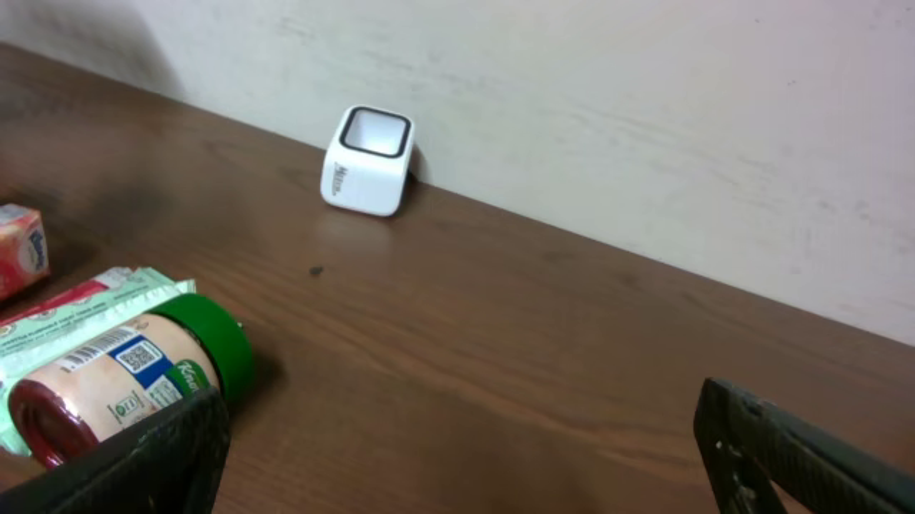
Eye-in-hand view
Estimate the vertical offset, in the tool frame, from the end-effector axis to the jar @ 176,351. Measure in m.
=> down 0.063 m
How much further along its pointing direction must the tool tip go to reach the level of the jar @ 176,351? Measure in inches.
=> about 4.3 in
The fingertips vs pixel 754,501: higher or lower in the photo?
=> higher
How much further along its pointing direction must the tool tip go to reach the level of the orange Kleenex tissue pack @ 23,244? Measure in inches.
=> about 7.6 in
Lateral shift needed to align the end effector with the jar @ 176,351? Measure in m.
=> left 0.134 m
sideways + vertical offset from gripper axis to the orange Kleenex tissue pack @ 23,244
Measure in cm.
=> left 27.3 cm, down 4.4 cm
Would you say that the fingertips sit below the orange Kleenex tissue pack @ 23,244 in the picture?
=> yes
